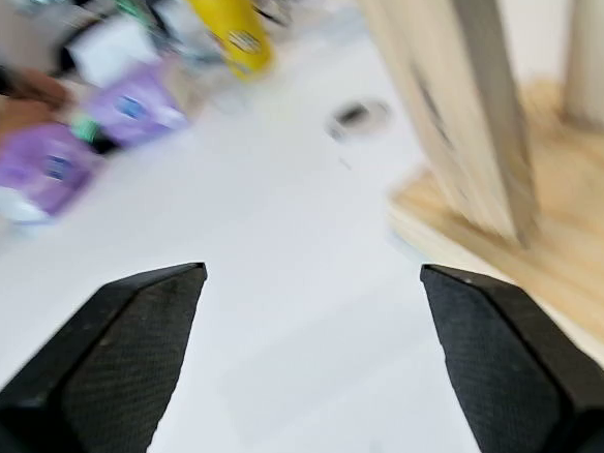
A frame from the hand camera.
How far away does the surface at (x=23, y=372) sit from the point where this was shot?
Answer:
5.0 cm.
How far back from the surface at (x=191, y=270) is the surface at (x=590, y=161) along the optical axis?
Answer:
6.3 cm.
What distance separates the surface at (x=392, y=209) from the camera?
Answer:
18.9 cm.
Now find how far the surface at (x=571, y=68) is from the surface at (x=392, y=209).
Answer:
11.2 cm.
Can you tell me which is farther away, the surface at (x=574, y=325) or the surface at (x=473, y=44)?
Answer:
The surface at (x=574, y=325).
Tell me the distance from the viewpoint to the surface at (x=571, y=68).
Answer:
16.2 cm.
